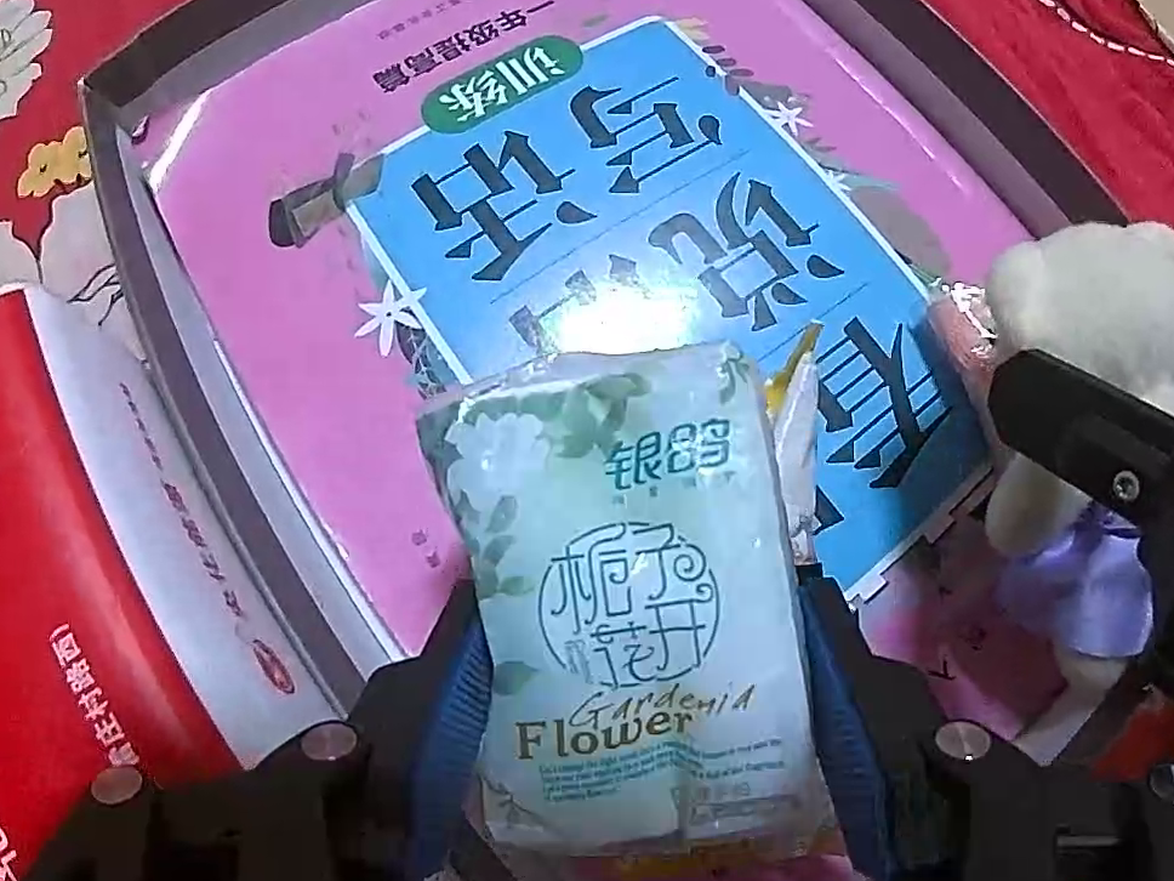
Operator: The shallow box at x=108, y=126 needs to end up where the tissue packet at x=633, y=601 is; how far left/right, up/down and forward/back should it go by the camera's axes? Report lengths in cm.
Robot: right 15.4, then down 10.6, then back 6.7
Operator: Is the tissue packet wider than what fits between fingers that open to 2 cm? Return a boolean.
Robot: True
